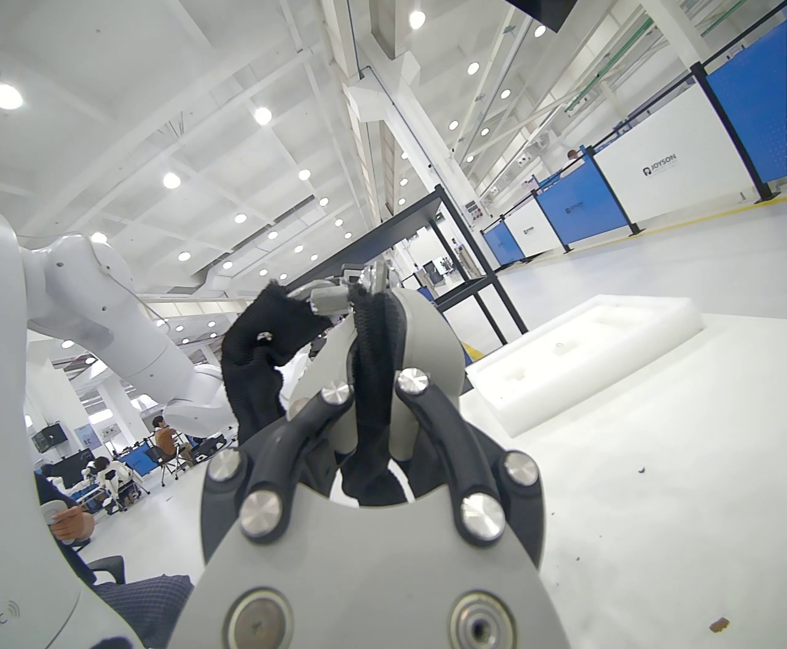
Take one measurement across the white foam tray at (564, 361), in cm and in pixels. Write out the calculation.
Real size: about 30.2 cm
Edges: (486, 404), (679, 298)
Size in the image = sqrt((679 - 486)^2 + (404 - 298)^2) = 220 px
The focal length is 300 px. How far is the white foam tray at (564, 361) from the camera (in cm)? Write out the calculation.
Distance from the camera = focal length * real size / size in the image = 300 * 30.2 / 220 = 41.2 cm
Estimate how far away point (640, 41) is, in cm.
364.7
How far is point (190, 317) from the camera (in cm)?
645.4
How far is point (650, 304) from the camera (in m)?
0.400
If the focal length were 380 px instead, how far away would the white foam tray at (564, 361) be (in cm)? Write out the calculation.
Distance from the camera = focal length * real size / size in the image = 380 * 30.2 / 220 = 52.2 cm
